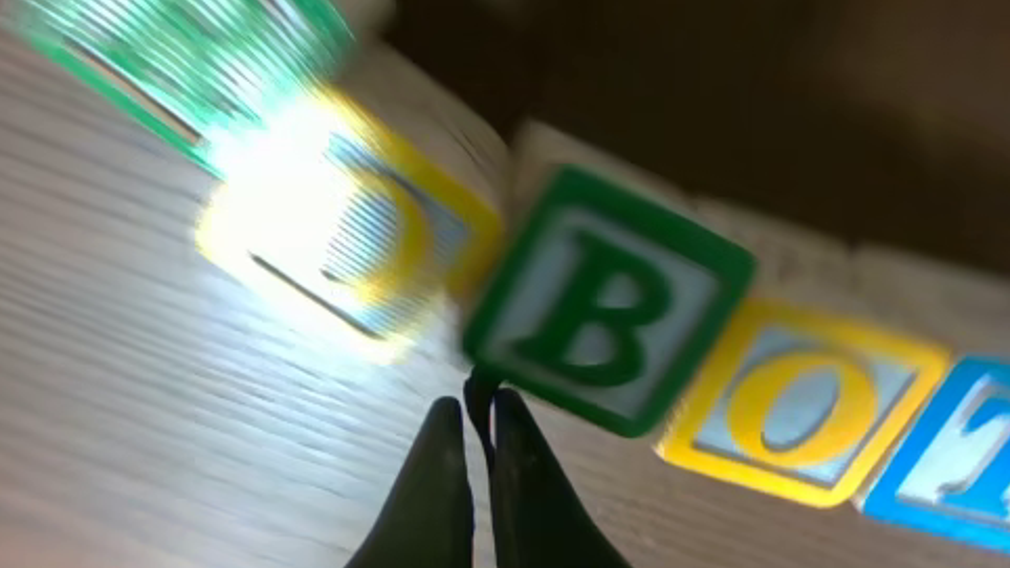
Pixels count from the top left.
[request] Checking: how far is the cube at (814, 382) from my camera right now? (in millimeters) Answer in JSON.
[reply] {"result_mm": 93}
[request] Measure the width of the green block at (619, 281) from the image. (in millimeters) Answer in JSON.
[reply] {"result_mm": 30}
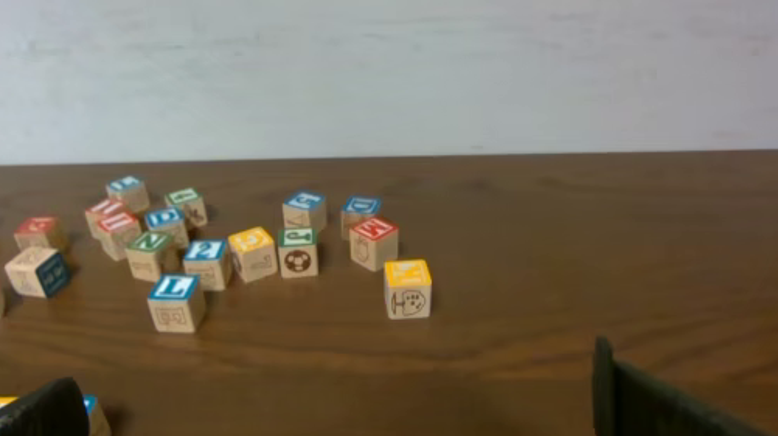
[request] Checking: how far is the cube at (176, 303) from my camera right now? (in millimeters) Answer in JSON.
[reply] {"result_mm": 347}
[request] Measure the width of the cube at (176, 303) from the image. (in millimeters) Answer in JSON.
[reply] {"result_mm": 37}
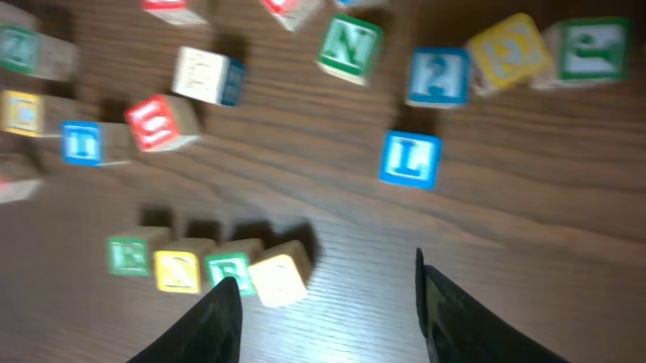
[request] Checking: how far is the cube at (411, 154) from my camera right now? (in millimeters) Answer in JSON.
[reply] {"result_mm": 186}
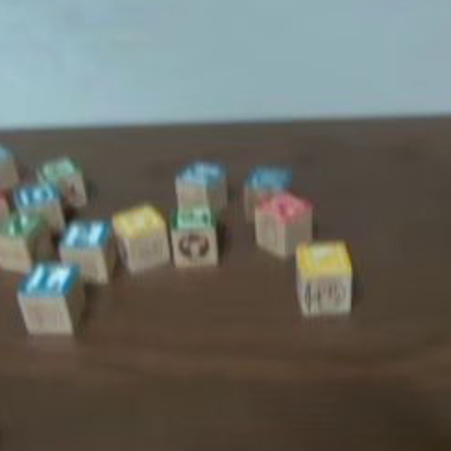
[request] Checking: how far is the cube at (50, 289) from my camera right now? (in millimeters) Answer in JSON.
[reply] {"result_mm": 351}
